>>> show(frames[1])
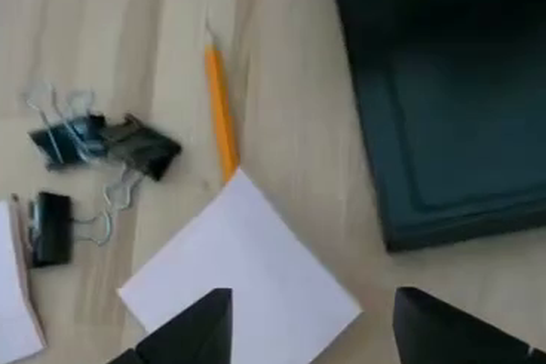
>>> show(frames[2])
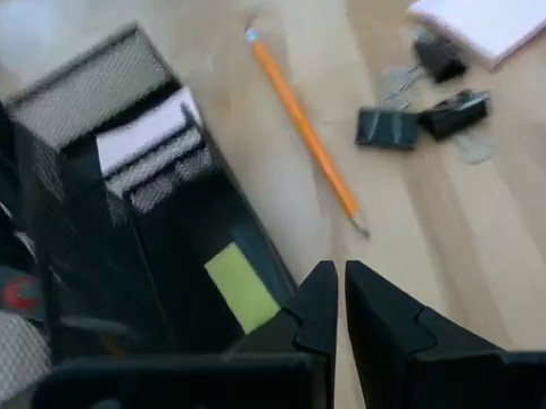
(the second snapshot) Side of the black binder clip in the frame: right.
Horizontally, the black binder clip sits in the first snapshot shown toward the left.
